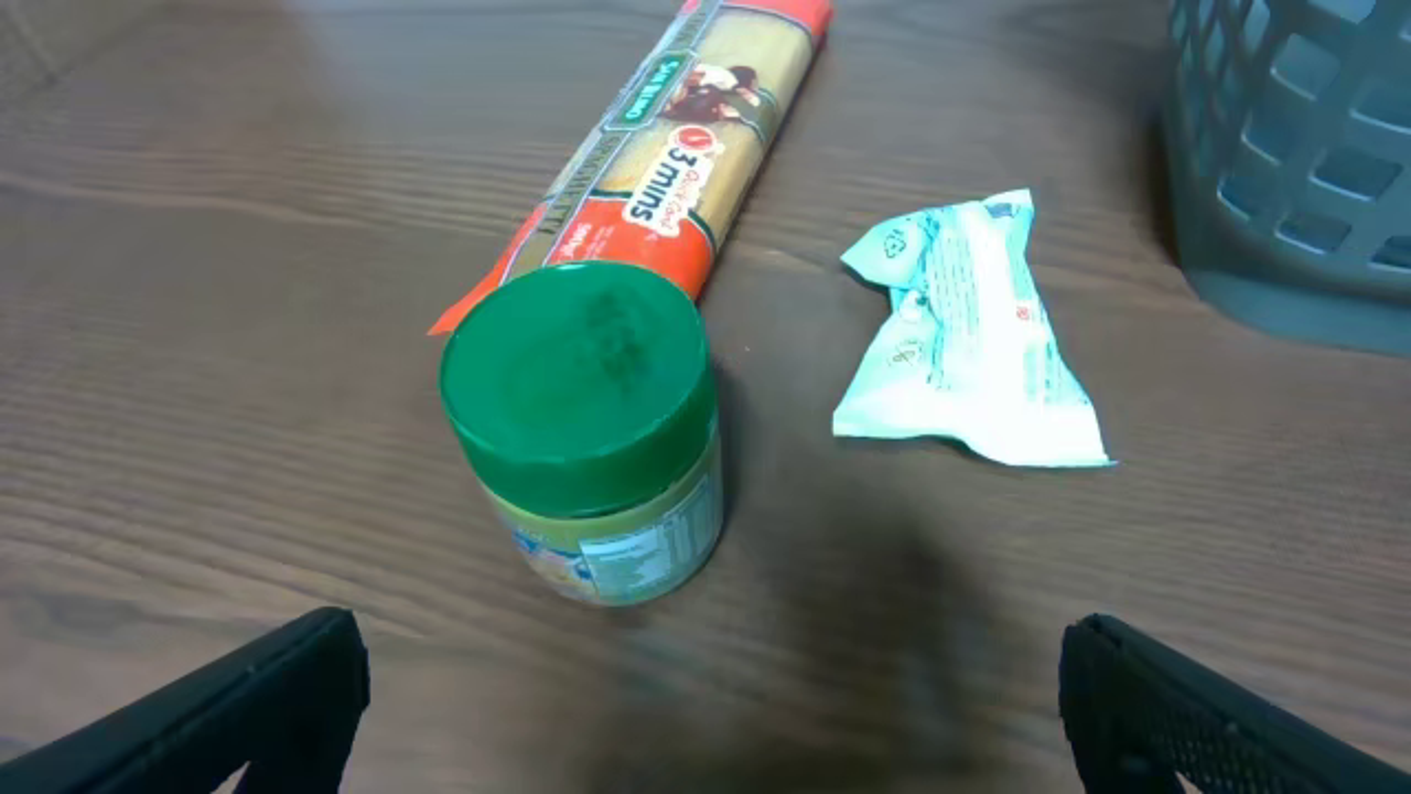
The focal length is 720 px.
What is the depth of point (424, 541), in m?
0.236
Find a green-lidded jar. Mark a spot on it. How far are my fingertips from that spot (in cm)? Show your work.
Where the fingertips would meet: pixel (702, 651), depth ≈ 9.5 cm
Green-lidded jar: pixel (576, 365), depth ≈ 17.1 cm
Ahead = object depth - fingertip depth = 17.1 - 9.5 = 7.6 cm
Right of the fingertips ≈ -3.1 cm
Down from the fingertips ≈ -4.2 cm
Straight-line distance = √(ahead² + right² + down²) = √(7.6² + (-3.1)² + (-4.2)²) = 9.2 cm
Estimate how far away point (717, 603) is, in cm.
21.7
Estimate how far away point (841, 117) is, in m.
0.381
